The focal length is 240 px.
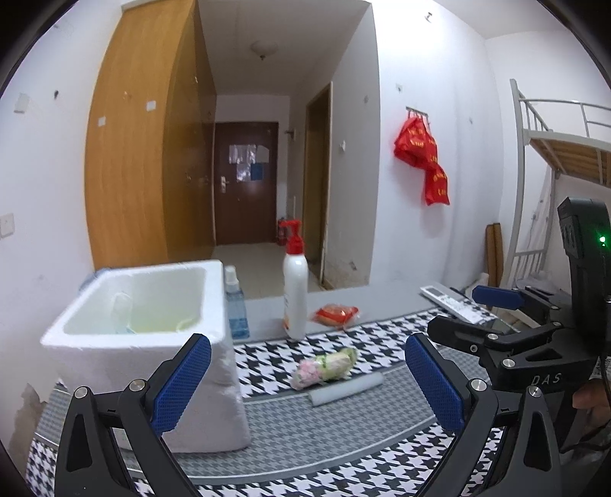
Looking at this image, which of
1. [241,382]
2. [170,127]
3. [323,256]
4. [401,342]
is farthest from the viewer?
[323,256]

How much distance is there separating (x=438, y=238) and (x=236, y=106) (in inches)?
137.62

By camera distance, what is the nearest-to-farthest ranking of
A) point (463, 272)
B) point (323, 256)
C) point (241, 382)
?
point (241, 382) < point (463, 272) < point (323, 256)

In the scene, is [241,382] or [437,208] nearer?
[241,382]

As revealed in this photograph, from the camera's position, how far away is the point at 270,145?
340.2cm

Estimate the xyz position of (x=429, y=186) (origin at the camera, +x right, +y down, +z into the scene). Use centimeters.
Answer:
(82.2, -53.4, 137.1)

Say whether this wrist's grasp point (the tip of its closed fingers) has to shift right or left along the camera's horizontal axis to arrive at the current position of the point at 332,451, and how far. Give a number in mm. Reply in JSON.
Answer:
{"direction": "right", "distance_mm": 27}

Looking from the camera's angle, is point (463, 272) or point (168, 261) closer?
point (168, 261)

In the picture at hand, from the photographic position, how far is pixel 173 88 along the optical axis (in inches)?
36.89

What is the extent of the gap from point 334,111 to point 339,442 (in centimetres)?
223.8

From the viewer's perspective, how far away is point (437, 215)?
1524 mm

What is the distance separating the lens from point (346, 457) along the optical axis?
0.189 m

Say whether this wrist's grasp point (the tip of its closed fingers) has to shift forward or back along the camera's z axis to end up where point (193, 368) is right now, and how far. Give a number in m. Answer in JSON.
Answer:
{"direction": "back", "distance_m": 0.044}

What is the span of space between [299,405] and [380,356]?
6.32 inches

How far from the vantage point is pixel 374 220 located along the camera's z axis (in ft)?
4.646

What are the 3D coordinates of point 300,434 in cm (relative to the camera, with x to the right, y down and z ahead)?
(-0.8, 19.2, 22.0)

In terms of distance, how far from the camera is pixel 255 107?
3.115 meters

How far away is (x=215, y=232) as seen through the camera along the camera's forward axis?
3622 mm

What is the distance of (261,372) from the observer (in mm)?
317

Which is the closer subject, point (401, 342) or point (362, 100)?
point (401, 342)

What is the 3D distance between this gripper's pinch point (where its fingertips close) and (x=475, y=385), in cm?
9.3

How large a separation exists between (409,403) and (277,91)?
408.0 centimetres

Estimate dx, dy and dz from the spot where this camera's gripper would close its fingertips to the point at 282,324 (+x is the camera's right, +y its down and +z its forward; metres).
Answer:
(-0.048, 0.077, 0.309)

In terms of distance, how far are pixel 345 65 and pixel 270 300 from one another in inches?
79.73

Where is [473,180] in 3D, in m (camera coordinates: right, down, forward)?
(1.407, -0.724, 1.536)

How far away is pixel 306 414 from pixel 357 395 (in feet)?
0.244

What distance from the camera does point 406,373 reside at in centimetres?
31.1
